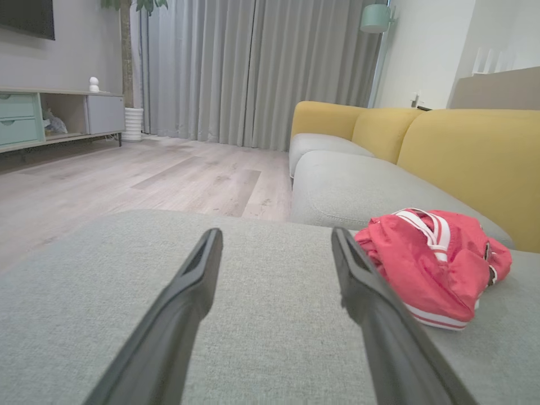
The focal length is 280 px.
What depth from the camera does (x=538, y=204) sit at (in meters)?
0.689

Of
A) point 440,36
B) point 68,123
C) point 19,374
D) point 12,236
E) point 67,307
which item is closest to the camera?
point 19,374

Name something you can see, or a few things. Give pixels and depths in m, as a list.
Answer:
- TV cabinet (4, 121): 1.585 m

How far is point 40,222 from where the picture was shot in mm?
1146

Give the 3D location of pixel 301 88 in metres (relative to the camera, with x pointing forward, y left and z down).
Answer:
(3.523, -0.396, -1.450)

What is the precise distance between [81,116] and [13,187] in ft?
3.332

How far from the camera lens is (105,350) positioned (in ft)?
0.688

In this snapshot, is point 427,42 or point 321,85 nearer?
point 427,42

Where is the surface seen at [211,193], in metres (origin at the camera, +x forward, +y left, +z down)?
(1.745, 0.367, -0.055)

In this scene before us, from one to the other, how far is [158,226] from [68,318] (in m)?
0.203

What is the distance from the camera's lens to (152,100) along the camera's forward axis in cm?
368.0

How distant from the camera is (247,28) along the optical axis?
132.31 inches

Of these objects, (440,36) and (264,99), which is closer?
(440,36)

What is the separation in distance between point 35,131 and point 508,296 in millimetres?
2424

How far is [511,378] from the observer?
0.691 feet

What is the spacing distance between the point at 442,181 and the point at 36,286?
4.301 feet

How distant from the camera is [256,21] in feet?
10.938

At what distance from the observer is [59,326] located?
228 mm
